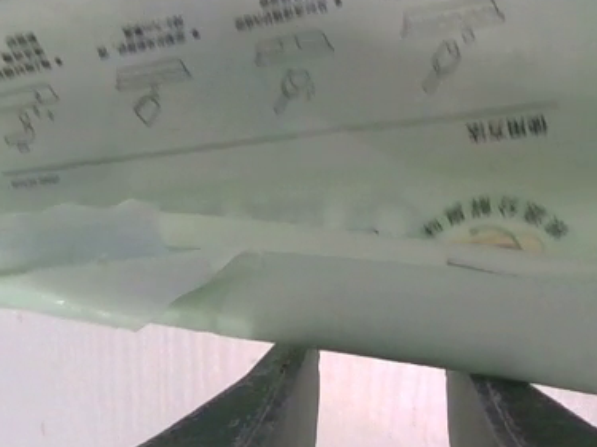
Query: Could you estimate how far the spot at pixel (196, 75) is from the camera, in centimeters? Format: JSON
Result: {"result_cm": 19.3}
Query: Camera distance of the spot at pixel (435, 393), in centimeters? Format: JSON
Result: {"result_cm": 18.2}
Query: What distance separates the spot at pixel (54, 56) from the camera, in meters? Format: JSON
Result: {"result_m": 0.212}
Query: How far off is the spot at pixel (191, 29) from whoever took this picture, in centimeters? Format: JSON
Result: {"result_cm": 19.0}
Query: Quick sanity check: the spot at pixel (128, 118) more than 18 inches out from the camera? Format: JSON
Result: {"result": false}
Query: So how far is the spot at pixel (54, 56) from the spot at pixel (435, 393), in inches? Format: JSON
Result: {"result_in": 5.7}
